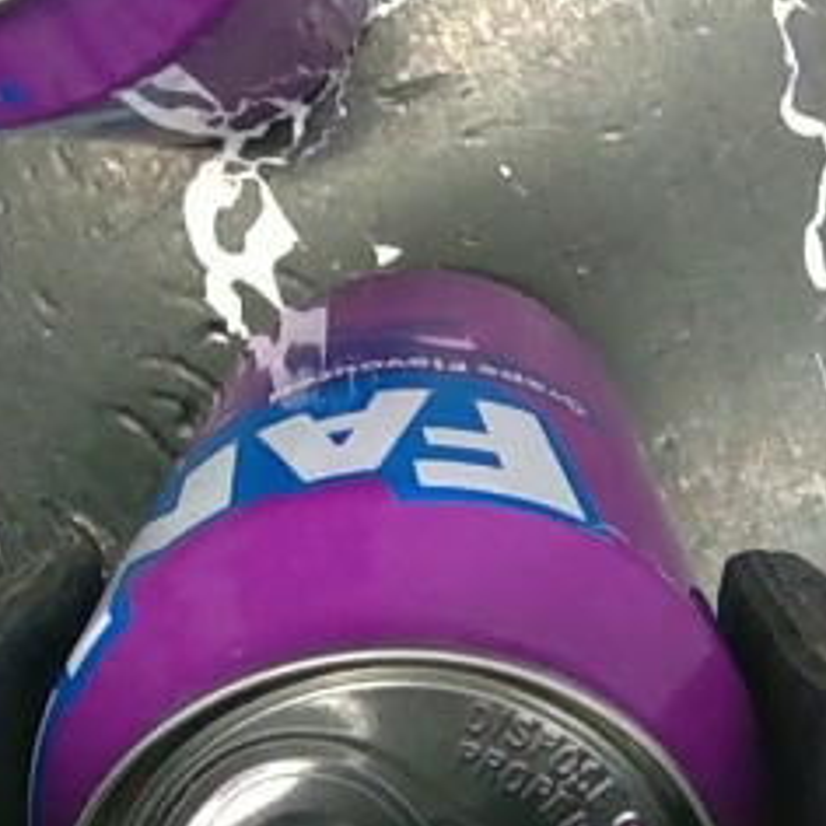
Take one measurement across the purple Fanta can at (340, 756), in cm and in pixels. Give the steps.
Real size ≈ 5.6 cm
Endpoints: (35, 797), (746, 703)
Apparent size = sqrt((746 - 35)^2 + (797 - 703)^2) = 717 px
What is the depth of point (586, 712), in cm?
9.8
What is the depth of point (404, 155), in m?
0.209
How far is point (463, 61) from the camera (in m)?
0.207
